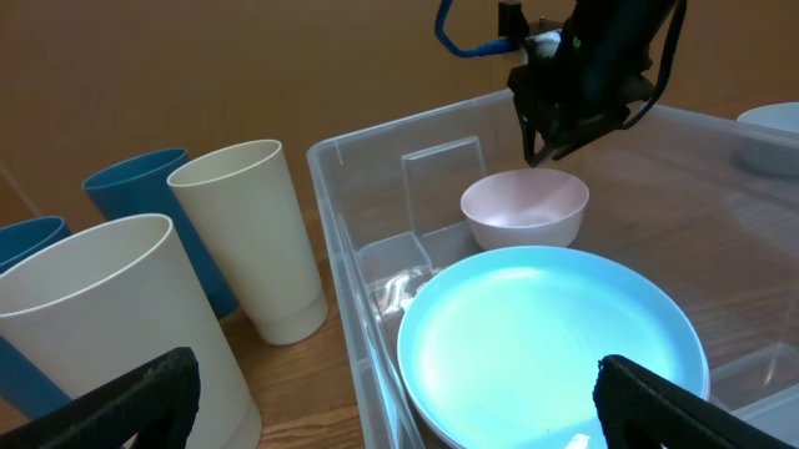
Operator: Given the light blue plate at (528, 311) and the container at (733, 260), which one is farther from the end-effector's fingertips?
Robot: The container.
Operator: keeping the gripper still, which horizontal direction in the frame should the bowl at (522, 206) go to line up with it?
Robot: Left.
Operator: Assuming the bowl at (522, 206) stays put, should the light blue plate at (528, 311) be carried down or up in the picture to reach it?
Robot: Up.
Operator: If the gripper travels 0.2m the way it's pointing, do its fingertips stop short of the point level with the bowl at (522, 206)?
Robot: Yes.
